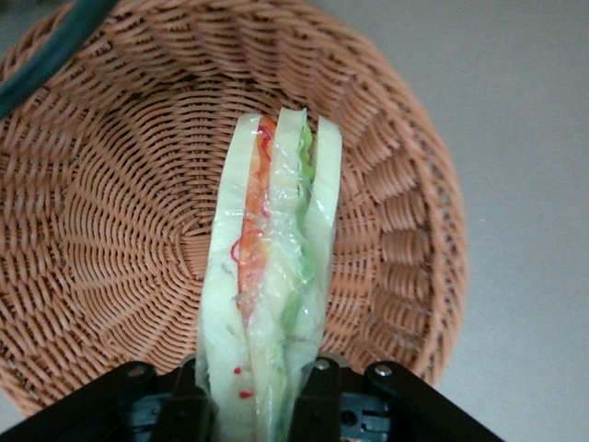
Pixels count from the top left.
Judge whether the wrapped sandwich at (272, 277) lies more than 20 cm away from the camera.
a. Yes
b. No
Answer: b
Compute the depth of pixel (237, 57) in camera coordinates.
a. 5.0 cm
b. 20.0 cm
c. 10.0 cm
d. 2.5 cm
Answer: b
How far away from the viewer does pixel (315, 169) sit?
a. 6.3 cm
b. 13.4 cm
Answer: b
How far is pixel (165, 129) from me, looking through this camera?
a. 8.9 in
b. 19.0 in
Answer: a
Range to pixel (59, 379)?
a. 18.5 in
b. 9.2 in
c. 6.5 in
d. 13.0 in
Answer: b
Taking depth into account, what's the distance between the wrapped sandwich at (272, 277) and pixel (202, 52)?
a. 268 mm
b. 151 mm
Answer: b
